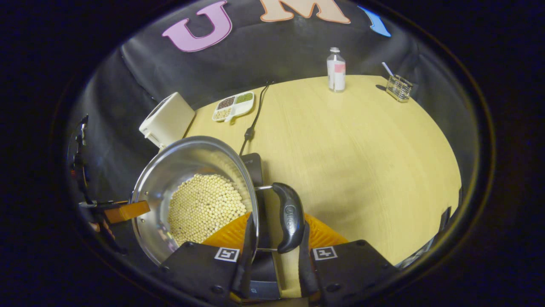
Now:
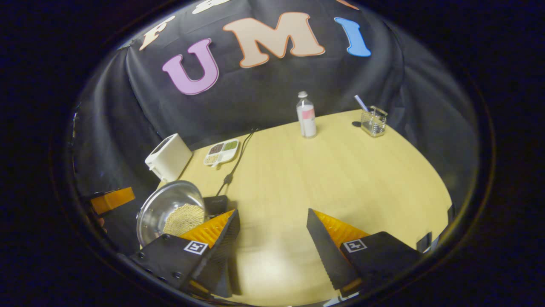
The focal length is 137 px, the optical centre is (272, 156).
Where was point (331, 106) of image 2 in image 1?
[352, 68]
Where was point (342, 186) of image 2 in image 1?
[384, 143]
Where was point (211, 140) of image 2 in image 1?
[219, 96]
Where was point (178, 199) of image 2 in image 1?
[186, 168]
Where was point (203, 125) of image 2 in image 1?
[209, 80]
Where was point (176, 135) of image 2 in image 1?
[175, 94]
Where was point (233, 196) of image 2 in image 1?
[262, 154]
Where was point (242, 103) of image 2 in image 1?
[258, 54]
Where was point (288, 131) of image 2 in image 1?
[311, 84]
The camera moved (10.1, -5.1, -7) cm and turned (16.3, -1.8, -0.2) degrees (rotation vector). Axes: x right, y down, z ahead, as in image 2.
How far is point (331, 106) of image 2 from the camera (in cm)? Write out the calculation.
Match in image 1: (352, 68)
Lens distortion: too large to triangulate
Depth by eye ~ 60.8 cm
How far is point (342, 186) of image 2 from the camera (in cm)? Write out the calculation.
Match in image 1: (384, 143)
Lens distortion: too large to triangulate
Depth by eye ~ 31.9 cm
